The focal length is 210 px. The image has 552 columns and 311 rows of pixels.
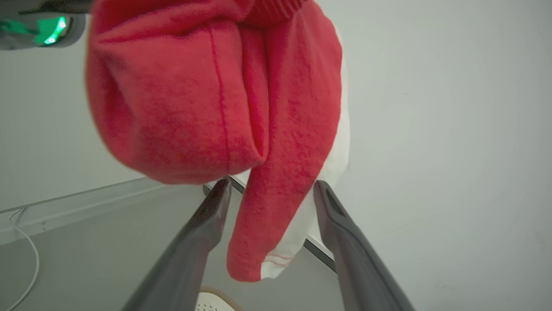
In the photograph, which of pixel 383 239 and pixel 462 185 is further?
pixel 383 239

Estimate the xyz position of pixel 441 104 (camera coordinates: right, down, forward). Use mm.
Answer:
(334, -136, 410)

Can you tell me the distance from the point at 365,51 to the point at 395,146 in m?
0.227

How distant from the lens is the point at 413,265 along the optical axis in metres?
0.482

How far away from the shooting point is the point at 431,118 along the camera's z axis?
42.4 cm

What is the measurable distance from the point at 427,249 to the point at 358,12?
0.557 m

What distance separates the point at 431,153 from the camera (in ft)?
1.428

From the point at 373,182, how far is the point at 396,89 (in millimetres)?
214

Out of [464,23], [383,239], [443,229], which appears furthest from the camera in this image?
[383,239]

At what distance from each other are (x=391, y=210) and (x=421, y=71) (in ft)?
1.009

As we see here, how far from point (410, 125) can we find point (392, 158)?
0.263 ft

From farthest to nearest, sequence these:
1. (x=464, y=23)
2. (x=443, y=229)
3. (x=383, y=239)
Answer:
1. (x=383, y=239)
2. (x=443, y=229)
3. (x=464, y=23)

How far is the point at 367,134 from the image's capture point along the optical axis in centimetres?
50.0

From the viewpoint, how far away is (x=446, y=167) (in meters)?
0.423

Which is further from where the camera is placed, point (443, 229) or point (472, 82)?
point (443, 229)

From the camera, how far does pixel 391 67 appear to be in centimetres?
45.0

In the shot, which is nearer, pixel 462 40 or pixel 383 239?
pixel 462 40

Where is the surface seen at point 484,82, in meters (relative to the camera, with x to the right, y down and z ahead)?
(0.383, -0.164, 0.364)

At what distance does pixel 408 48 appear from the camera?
427 millimetres

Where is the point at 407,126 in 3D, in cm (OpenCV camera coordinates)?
(28.8, -9.9, 45.3)

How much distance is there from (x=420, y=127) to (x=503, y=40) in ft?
0.628

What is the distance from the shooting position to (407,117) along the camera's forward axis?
44.9 cm

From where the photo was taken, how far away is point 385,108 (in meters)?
0.470
